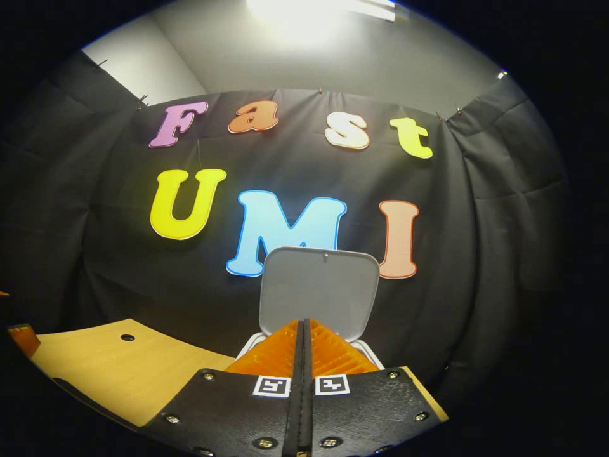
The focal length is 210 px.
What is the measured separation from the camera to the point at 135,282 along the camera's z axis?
0.534 metres

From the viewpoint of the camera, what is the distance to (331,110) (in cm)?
76.1

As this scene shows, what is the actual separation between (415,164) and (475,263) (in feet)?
1.720

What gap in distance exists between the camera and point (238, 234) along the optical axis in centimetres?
61.7

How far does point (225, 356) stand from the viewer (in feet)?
1.682

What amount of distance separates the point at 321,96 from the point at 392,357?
1.315 m

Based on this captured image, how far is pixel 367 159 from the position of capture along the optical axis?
0.698m

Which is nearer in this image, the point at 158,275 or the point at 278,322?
the point at 278,322

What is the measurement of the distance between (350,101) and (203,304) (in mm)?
1148

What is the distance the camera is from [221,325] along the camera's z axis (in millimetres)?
553

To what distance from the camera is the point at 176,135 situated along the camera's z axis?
2.154ft

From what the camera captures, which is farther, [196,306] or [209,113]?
[209,113]

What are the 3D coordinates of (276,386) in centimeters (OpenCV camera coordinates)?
(-1.2, 7.4, 5.9)

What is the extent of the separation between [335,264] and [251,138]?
660mm

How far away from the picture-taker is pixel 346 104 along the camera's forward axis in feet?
2.551

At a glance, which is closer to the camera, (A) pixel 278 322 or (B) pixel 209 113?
(A) pixel 278 322

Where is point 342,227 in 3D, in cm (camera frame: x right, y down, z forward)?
(11.9, -0.4, 63.2)

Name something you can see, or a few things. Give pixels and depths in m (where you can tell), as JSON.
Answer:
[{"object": "upright lid", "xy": [318, 289], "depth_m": 0.314}, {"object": "wooden table", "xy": [112, 368]}]
